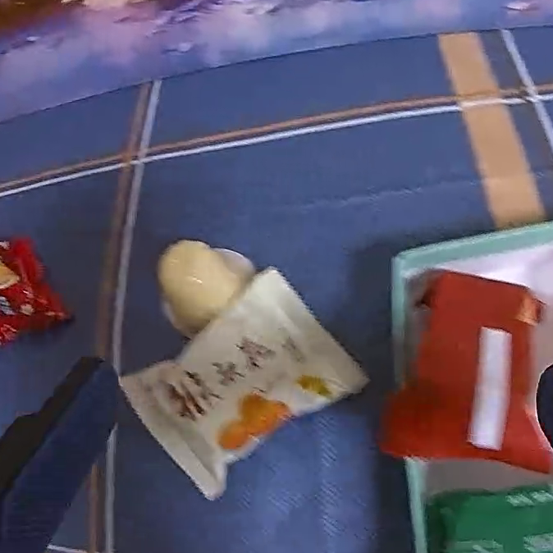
Prompt: If you're looking at the green packet at [521, 546] in the image and want to look at the pale jelly cup next, which way do you shift your gaze, left or right?
A) left B) right
Response: A) left

Prompt: If paper is unrolled rightward across the image from beyond both, which of the pale jelly cup or the red packet at [468, 386] vanishes under it first?
A) the pale jelly cup B) the red packet
Response: A) the pale jelly cup

